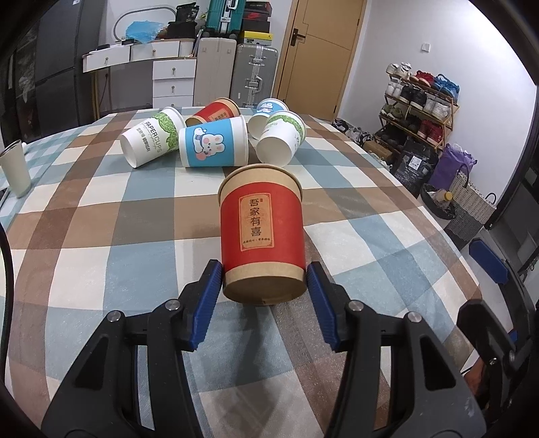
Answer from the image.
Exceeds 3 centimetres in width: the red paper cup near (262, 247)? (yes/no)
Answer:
yes
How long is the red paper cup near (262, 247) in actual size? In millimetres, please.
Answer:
approximately 98 millimetres
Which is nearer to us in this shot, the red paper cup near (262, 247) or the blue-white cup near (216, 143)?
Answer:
the red paper cup
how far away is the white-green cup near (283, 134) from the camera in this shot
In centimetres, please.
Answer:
approximately 27.6 centimetres
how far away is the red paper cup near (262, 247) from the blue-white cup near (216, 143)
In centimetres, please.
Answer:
approximately 17.1 centimetres
